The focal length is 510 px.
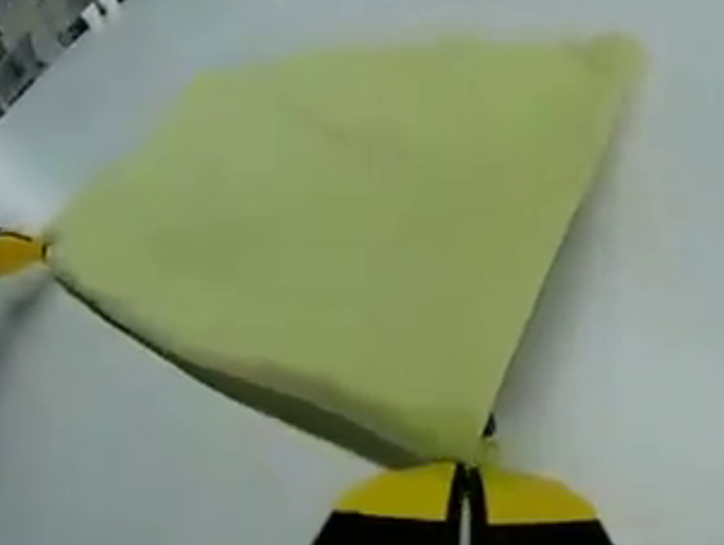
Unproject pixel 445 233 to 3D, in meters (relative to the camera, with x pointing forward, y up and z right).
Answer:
(0.178, 0.014, 0.030)

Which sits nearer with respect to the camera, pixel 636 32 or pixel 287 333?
pixel 287 333

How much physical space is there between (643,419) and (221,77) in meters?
0.406

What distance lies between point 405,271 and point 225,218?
0.111 meters

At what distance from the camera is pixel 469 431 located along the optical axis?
13.7cm

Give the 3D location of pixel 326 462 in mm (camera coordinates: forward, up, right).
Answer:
(160, -63, -14)

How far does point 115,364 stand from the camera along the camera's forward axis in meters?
0.243

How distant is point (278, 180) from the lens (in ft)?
0.800

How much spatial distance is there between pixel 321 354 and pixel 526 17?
0.243m

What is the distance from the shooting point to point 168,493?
18.0 cm

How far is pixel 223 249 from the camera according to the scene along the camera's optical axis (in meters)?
0.230

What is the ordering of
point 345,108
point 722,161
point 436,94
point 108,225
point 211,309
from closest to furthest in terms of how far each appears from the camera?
point 722,161 → point 211,309 → point 436,94 → point 345,108 → point 108,225

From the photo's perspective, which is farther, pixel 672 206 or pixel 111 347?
pixel 111 347

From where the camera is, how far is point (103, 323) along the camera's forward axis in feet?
0.879

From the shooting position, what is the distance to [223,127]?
31.9 centimetres

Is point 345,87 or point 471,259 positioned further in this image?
point 345,87

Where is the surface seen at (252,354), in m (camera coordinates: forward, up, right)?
(0.188, -0.032, -0.043)

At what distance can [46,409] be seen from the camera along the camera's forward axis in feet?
0.824

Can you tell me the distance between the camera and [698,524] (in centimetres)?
9.8

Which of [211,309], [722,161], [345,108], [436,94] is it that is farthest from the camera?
[345,108]

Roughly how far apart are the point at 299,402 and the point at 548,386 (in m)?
0.084

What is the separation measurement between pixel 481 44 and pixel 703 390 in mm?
214

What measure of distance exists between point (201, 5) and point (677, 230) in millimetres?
794
